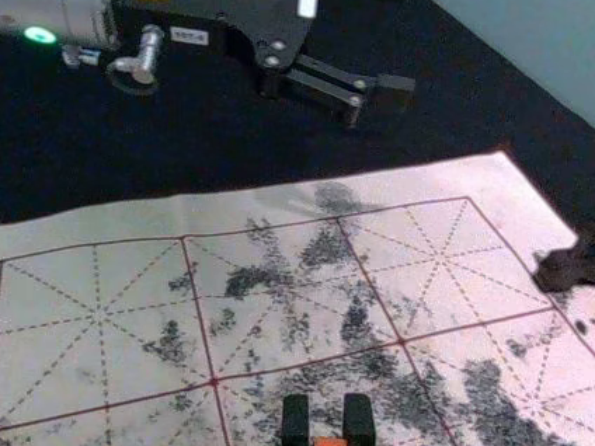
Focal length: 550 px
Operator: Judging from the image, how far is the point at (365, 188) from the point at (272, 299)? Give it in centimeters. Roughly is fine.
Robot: 12 cm
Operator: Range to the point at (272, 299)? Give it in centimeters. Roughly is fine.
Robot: 30 cm
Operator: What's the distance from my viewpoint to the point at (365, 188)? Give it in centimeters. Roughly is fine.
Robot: 38 cm
